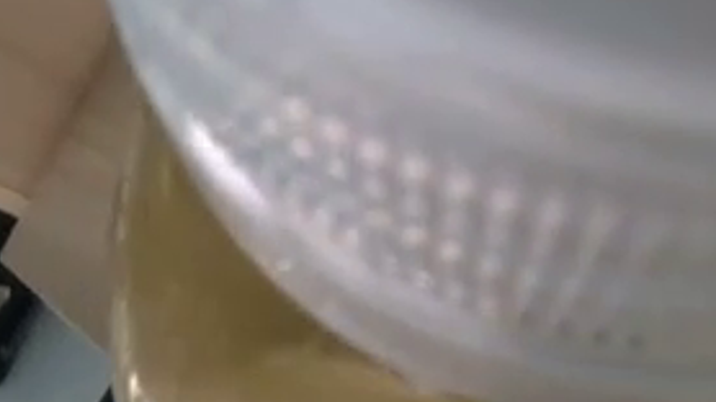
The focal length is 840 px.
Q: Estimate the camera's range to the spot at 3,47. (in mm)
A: Approximately 791 millimeters.
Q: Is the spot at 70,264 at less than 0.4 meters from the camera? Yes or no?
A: no
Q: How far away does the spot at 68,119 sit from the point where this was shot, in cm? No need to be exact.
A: The depth is 84 centimeters.
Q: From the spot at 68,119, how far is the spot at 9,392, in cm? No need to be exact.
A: That's roughly 138 centimeters.
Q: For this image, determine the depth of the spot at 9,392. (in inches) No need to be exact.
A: Its depth is about 78 inches.
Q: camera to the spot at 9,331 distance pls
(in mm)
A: Somewhere near 1947 millimeters.
